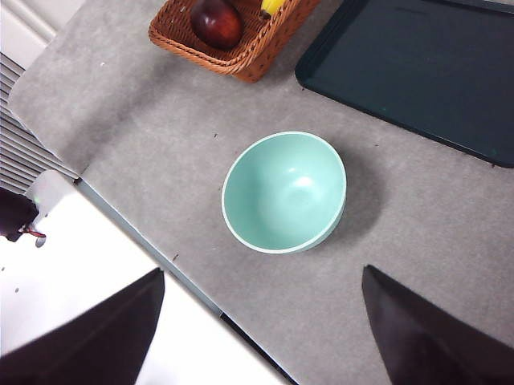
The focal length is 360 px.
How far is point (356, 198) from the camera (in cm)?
35.6
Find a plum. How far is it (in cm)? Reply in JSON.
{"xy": [215, 22], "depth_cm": 45.8}
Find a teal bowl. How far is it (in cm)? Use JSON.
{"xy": [283, 192], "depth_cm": 37.6}
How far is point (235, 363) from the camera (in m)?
0.337
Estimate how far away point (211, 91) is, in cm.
48.8
